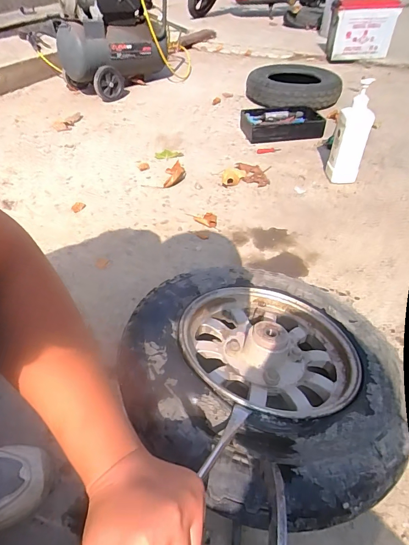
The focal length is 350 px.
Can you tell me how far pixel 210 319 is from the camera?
1.925 ft

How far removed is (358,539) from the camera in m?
0.45

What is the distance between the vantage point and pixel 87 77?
1.64m

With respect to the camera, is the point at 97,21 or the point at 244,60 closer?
the point at 97,21

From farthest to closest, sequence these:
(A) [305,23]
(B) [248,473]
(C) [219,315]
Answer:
(A) [305,23] > (C) [219,315] > (B) [248,473]

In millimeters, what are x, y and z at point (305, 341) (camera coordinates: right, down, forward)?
(172, 117, 590)

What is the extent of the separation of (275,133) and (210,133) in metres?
0.26

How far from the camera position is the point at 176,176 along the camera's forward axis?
1099mm

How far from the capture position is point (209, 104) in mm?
1599

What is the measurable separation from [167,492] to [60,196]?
102.3cm

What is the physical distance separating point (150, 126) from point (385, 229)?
1.00 metres

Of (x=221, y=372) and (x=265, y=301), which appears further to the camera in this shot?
(x=265, y=301)

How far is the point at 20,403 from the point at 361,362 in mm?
557

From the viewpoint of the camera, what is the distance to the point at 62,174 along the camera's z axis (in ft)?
3.87

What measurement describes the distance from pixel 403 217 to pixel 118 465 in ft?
3.02

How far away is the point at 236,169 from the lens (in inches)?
45.02

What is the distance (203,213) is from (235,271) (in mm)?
375

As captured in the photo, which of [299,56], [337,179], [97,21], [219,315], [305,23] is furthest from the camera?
[305,23]

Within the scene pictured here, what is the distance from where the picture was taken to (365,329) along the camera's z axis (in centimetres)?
55.9

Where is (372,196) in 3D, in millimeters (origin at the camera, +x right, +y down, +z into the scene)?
(476, -217, 989)

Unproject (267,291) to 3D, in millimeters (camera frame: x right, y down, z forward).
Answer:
(116, 35, 638)

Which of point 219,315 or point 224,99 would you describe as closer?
point 219,315

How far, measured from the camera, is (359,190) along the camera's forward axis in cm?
101.6
